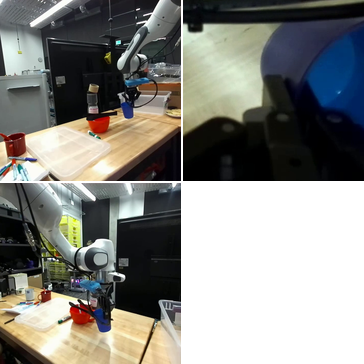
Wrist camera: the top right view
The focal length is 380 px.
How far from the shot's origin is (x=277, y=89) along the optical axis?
154 millimetres

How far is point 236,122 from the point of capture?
0.121 metres

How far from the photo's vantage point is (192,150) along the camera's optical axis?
105 mm

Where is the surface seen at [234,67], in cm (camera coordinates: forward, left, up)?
(29.8, 3.1, 1.8)

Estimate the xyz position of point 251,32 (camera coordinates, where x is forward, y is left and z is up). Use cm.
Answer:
(28.8, 1.7, 4.4)

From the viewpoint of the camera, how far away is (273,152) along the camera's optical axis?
102 millimetres

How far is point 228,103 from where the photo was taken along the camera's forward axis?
0.311m

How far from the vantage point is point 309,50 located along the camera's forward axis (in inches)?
6.32

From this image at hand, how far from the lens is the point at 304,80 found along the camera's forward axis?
15.5cm

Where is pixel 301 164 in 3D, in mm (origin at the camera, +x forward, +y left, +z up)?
(98, -7, -18)

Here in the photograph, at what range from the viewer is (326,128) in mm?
126

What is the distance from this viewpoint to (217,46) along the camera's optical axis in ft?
0.953
